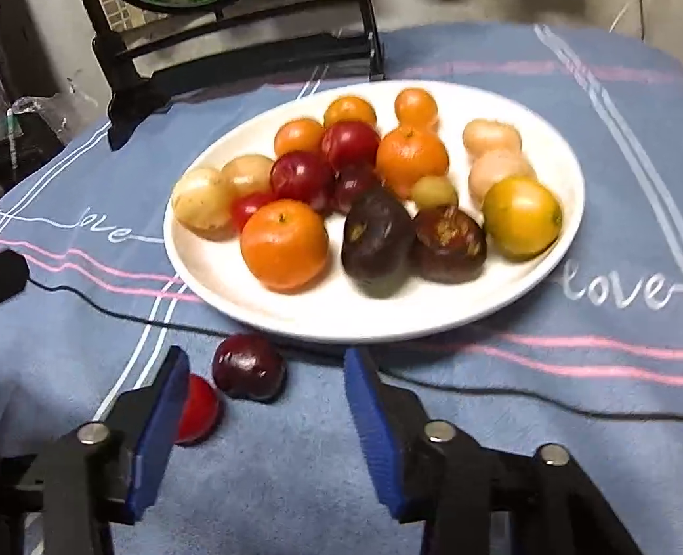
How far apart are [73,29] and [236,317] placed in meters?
1.553

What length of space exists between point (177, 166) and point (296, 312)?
0.758 ft

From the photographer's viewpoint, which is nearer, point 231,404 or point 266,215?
point 231,404

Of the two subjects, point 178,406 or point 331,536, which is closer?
point 178,406

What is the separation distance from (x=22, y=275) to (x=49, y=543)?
11.6 cm

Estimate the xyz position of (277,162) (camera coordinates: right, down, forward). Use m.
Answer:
(-0.037, -0.068, 0.229)

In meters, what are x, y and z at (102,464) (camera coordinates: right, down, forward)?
(-0.045, 0.038, 0.063)

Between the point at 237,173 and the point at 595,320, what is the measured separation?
22.2cm

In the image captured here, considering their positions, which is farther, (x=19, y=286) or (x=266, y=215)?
(x=266, y=215)

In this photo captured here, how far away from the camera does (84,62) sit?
1.128 metres

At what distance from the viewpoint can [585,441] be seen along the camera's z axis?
0.423 ft

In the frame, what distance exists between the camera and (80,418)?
0.172 m

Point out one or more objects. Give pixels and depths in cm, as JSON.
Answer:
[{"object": "dark red plum", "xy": [248, 367], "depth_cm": 16.4}]

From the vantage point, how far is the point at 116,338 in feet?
0.688

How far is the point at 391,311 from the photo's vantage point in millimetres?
189

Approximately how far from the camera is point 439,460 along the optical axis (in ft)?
0.251

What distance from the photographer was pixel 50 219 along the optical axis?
0.333 meters

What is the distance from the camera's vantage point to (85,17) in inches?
38.82
